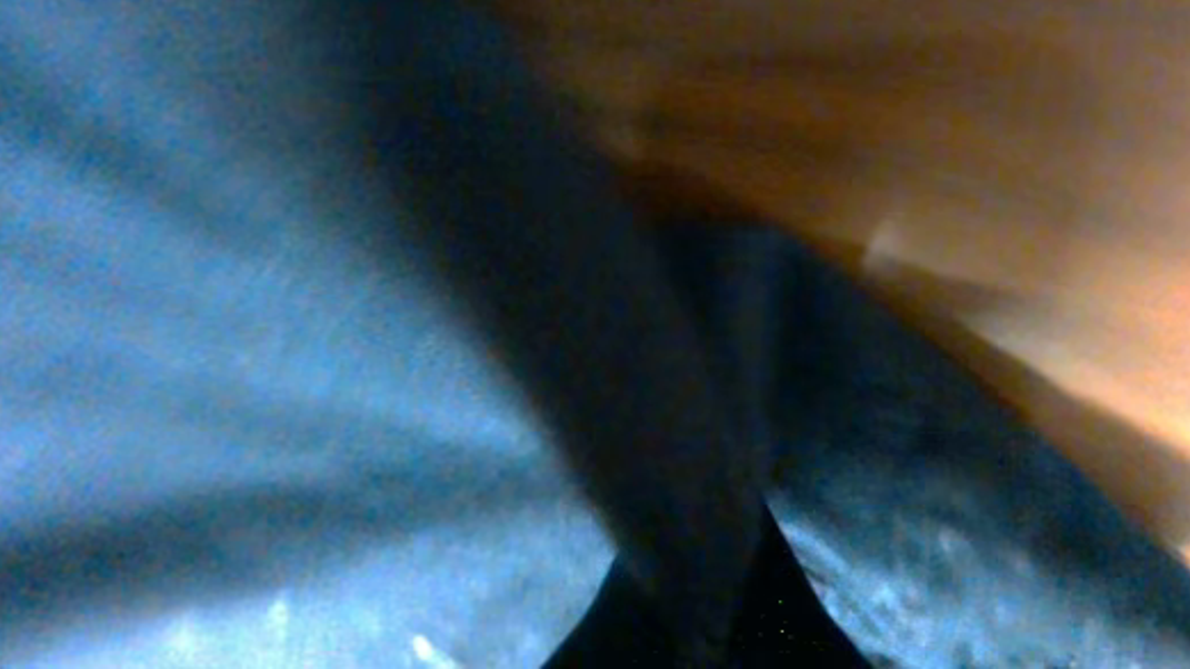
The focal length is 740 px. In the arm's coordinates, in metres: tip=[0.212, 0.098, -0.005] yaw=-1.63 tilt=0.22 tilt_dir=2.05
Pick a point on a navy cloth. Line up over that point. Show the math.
Navy cloth: at (706, 530)
Where the gripper would land: (712, 463)
Offset right in the picture ≈ 0.003 m
Offset up in the picture ≈ 0.015 m (measured in the arm's xy plane; from this camera angle, the point appears below the landing spot)
Picture right, in the arm's axes = (cos(yaw), sin(yaw)) = (cos(-1.63), sin(-1.63)) = (-0.059, -0.998)
Picture up, in the arm's axes = (-sin(yaw), cos(yaw)) = (0.998, -0.059)
Move = offset right · picture right + offset up · picture up = 0.003 · (-0.059, -0.998) + 0.015 · (0.998, -0.059) = (0.015, -0.004) m
Target = tip + move = (0.212, 0.098) + (0.015, -0.004) = (0.227, 0.094) m
Distance to move = √(0.015² + (-0.004)²) = 0.016 m
Lined up before moving (within 0.02 m)? 0.016 < 0.02, so yes
